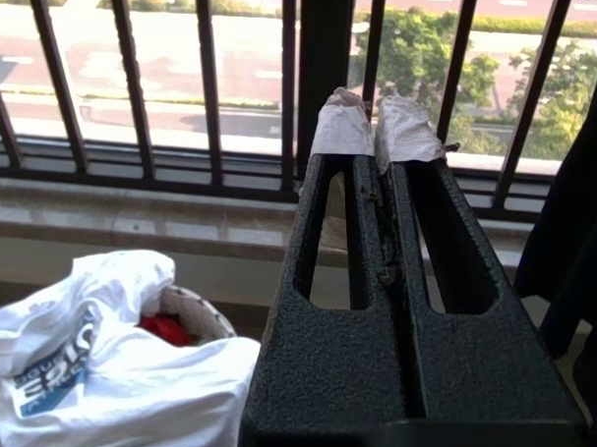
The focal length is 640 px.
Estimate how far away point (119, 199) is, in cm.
123.4
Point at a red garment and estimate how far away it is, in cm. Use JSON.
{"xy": [167, 327], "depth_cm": 95.7}
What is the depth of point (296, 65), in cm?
105.3
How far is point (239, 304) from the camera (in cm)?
130.5
